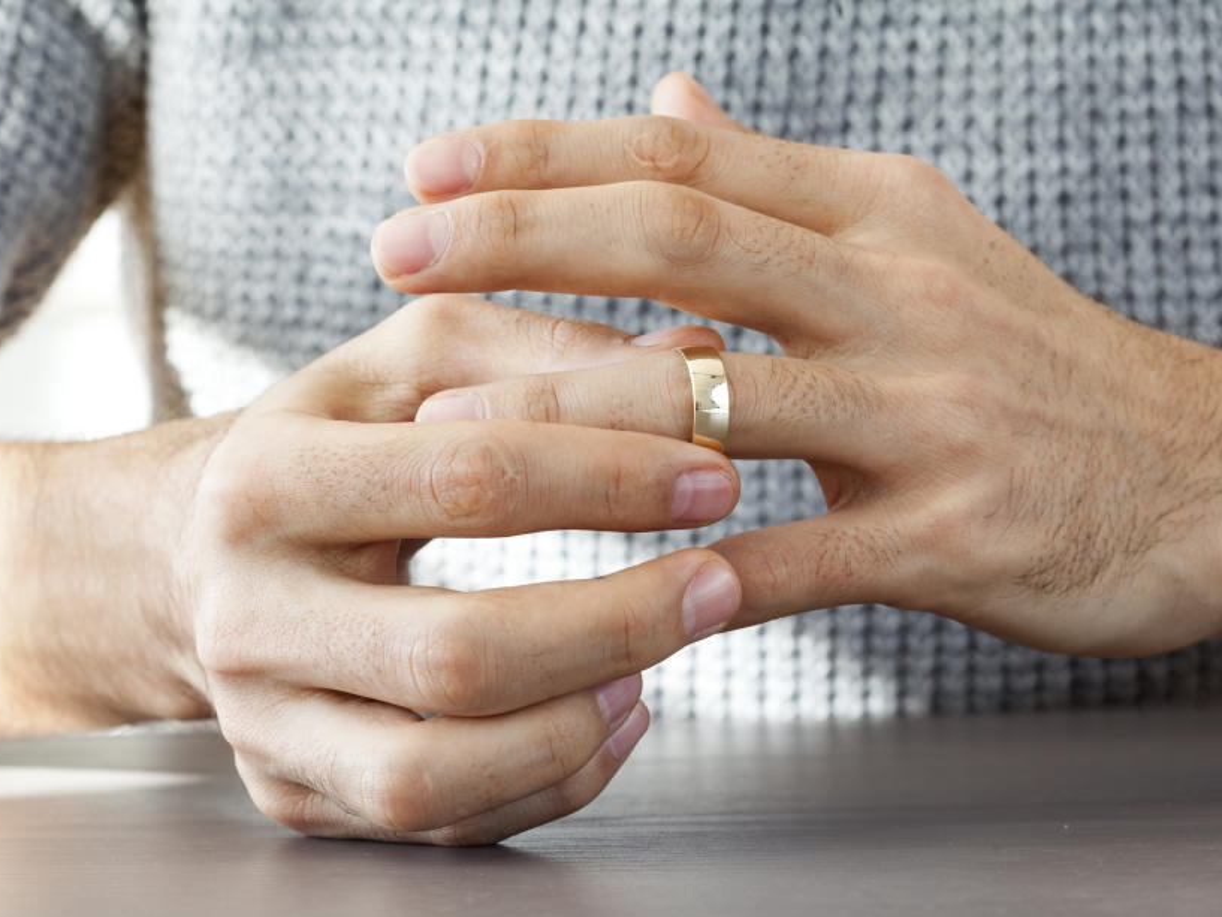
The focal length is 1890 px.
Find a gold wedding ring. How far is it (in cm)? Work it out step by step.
Pixel: (708, 395)
Edge pixels: (700, 346), (715, 451)
Size in pixels = sqrt((715 - 700)**2 + (451 - 346)**2) = 106 px
Actual size ~ 2.1 cm
Distance from the camera = focal length * actual size / size in pixels = 1890 * 2.1 / 106 = 37.4 cm
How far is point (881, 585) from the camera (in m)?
0.41
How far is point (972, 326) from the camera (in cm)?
42.0
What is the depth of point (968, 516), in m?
0.41
